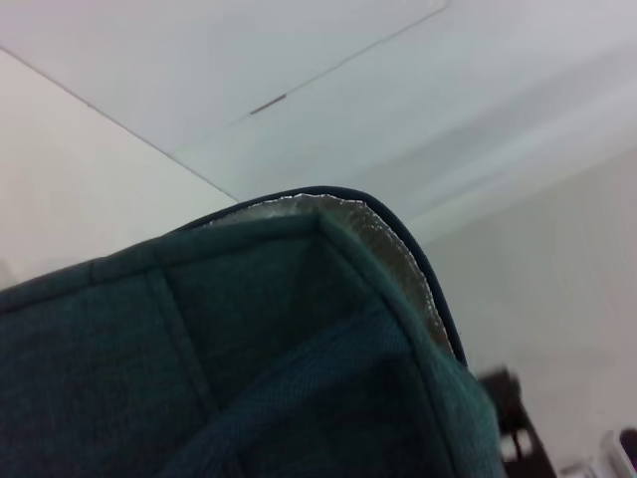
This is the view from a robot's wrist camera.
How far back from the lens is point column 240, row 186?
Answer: 81.0 cm.
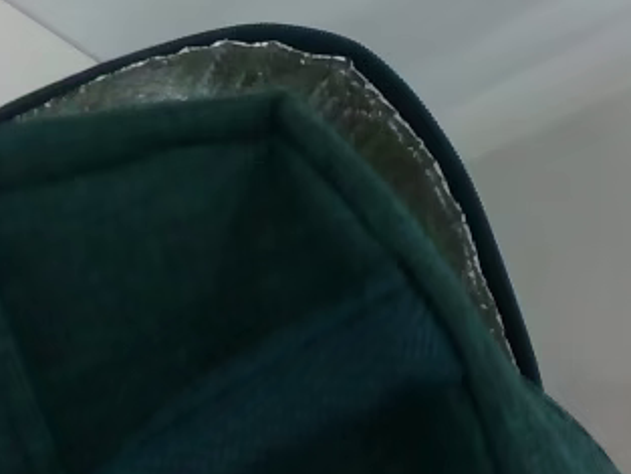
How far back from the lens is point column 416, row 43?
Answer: 108.3 cm.
